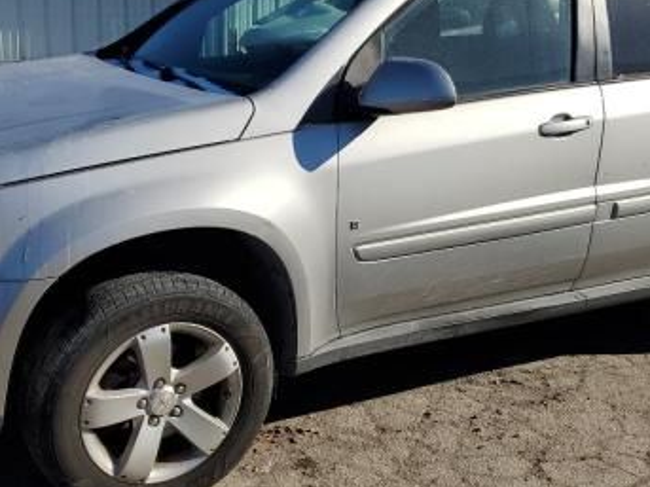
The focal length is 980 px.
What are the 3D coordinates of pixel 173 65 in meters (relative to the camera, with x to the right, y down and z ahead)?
(-0.58, -0.68, 3.70)

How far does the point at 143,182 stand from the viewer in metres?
2.79

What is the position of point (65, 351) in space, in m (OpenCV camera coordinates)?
(-0.73, 0.30, 2.76)

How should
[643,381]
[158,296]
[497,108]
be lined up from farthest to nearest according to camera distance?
[643,381] > [497,108] > [158,296]

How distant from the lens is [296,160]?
3.03 meters

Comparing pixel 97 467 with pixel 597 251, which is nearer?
pixel 97 467

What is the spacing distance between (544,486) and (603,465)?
276mm

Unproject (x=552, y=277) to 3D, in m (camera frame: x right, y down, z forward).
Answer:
(0.86, 0.13, 3.68)

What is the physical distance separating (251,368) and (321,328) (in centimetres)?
29

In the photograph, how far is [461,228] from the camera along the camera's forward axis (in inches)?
132

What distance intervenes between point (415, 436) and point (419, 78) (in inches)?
52.2

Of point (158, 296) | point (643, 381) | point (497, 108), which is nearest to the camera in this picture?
point (158, 296)

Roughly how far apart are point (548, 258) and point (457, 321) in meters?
0.43

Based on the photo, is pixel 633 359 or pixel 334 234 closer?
pixel 334 234

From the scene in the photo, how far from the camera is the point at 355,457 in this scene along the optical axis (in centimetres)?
342

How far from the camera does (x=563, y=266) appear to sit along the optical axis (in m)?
3.67

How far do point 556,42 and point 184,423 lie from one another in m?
1.91

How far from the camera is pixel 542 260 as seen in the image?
11.8 ft

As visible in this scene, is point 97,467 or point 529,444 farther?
point 529,444

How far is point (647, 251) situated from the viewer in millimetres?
3871

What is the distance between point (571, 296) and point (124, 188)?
1.85 m

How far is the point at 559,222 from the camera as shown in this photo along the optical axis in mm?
3564

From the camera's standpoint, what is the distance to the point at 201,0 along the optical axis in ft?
13.8
